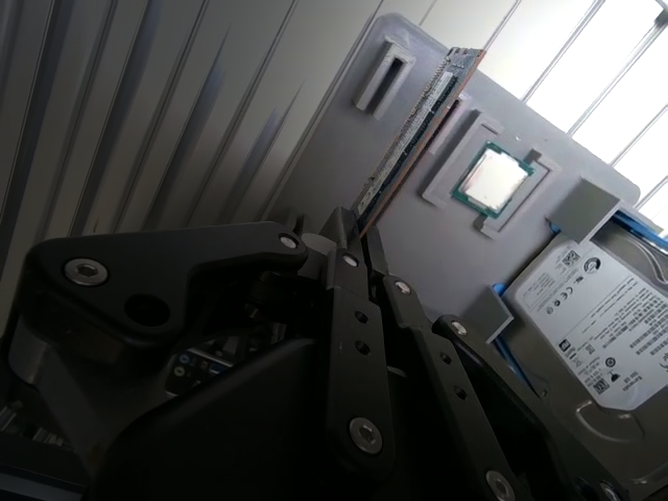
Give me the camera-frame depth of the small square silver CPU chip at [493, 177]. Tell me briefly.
The depth is 24.6 cm.
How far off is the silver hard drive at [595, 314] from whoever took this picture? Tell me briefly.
Maybe 22.4 cm.
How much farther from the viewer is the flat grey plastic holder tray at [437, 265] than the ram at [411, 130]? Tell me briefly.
Around 14.2 cm deeper.
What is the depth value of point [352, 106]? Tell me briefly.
23.6 cm, roughly.
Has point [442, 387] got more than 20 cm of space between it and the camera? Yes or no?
no
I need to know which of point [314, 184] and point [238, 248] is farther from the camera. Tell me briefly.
Point [314, 184], I'd say.
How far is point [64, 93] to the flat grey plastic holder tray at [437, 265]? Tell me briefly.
They're about 25.3 cm apart.
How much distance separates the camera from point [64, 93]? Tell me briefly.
Approximately 23.3 cm.
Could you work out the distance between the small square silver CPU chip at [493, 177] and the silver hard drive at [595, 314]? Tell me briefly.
Looks like 9.5 cm.
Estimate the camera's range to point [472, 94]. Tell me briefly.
23.4 cm, roughly.
